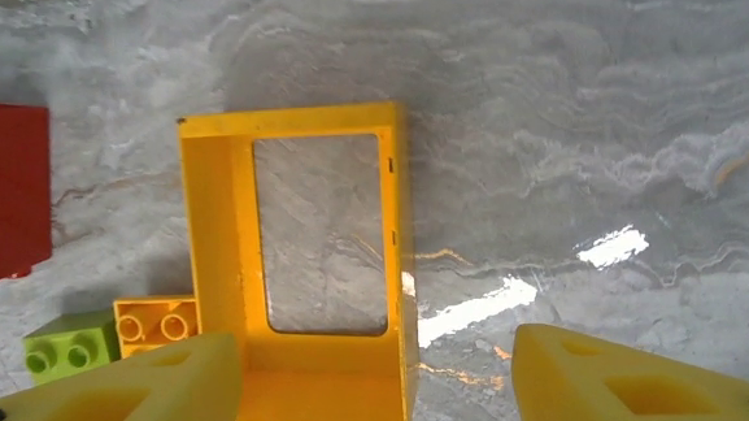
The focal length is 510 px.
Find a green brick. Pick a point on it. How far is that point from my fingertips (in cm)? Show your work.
Where the fingertips would meet: pixel (376, 352), depth ≈ 9.3 cm
Green brick: pixel (78, 342), depth ≈ 17.2 cm
Ahead = object depth - fingertip depth = 17.2 - 9.3 = 7.9 cm
Right of the fingertips ≈ -10.1 cm
Down from the fingertips ≈ 2.7 cm
Straight-line distance = √(ahead² + right² + down²) = √(7.9² + (-10.1)² + 2.7²) = 13.1 cm
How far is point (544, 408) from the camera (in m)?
0.079
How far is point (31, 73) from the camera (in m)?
0.184
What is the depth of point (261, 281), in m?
0.181
